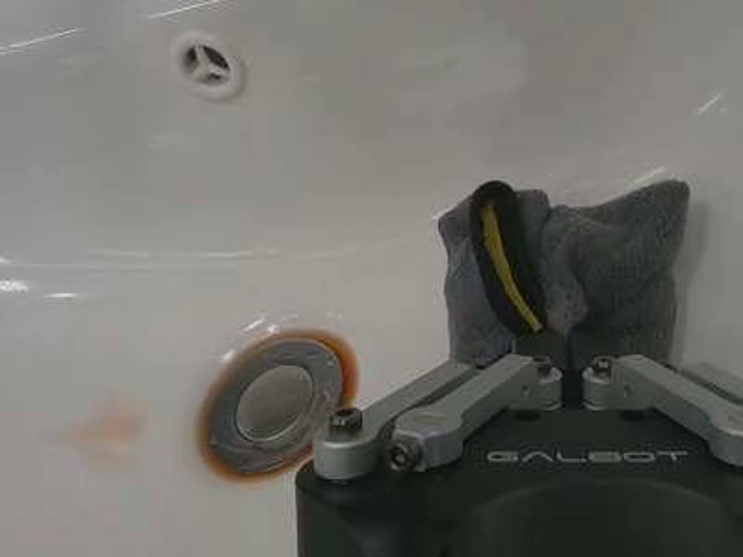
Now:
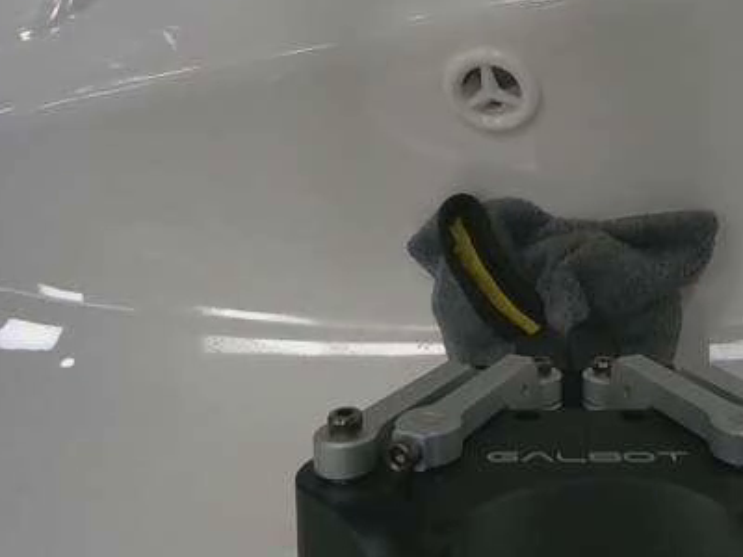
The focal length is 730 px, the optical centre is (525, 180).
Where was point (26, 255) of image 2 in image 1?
out of view
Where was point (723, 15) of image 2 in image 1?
[360, 1]
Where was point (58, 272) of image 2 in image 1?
out of view
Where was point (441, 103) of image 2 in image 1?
[172, 77]
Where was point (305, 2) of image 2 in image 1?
[74, 3]
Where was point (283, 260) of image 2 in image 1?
[68, 217]
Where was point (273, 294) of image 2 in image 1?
[62, 246]
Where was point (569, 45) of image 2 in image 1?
[258, 27]
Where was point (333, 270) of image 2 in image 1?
[111, 223]
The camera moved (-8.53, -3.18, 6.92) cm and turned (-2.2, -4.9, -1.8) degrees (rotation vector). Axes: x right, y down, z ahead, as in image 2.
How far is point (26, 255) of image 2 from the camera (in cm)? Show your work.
In image 1: out of view, so can't triangulate
Depth: about 27.2 cm
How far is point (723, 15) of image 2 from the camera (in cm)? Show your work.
In image 1: (360, 1)
Lens distortion: small
With the camera's turn undone = (360, 1) rotated by (2.2, 4.9, 1.8) degrees = (429, -30)
Shift in x = 429 - 723 = -294 px
Pixels from centre = 429 - 525 = -96 px
Depth = (focal length * move right - pixels from centre * move ahead) / shift = (730 * (-8.53) - (-96) * 6.92) / (-294) = (-6226.9 - (-664.32)) / (-294) = -5562.58 / (-294) = 18.9 cm
